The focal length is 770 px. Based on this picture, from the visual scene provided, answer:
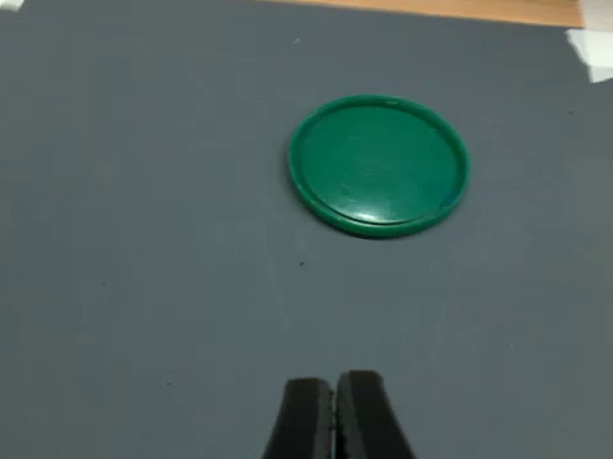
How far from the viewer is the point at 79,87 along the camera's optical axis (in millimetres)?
400

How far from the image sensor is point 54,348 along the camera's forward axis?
0.311 m

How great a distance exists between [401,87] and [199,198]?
12.9 centimetres

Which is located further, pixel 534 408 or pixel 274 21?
pixel 274 21

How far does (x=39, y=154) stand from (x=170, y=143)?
0.062 metres

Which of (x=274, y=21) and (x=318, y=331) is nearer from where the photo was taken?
(x=318, y=331)

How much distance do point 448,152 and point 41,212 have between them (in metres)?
0.192

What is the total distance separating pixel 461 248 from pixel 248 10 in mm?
194

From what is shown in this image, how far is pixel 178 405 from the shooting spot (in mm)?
299

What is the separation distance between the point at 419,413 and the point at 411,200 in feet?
0.332

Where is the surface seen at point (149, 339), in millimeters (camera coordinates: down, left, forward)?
(45, 64, 315)

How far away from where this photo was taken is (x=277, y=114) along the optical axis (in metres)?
0.395

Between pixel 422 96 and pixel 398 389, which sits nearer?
pixel 398 389

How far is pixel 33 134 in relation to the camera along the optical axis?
14.90 inches

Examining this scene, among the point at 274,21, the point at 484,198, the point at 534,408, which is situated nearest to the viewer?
the point at 534,408

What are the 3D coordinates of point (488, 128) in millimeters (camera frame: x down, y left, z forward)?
(-51, -92, 396)

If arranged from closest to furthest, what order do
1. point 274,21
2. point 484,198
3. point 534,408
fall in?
point 534,408 → point 484,198 → point 274,21

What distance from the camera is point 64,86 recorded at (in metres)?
0.400

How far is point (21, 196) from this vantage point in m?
0.355

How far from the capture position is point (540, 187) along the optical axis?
1.226 ft

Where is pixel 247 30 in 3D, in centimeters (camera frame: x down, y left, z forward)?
(-11.2, 3.3, 43.5)

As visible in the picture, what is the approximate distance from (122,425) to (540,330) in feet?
0.566

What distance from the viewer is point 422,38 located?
1.435ft
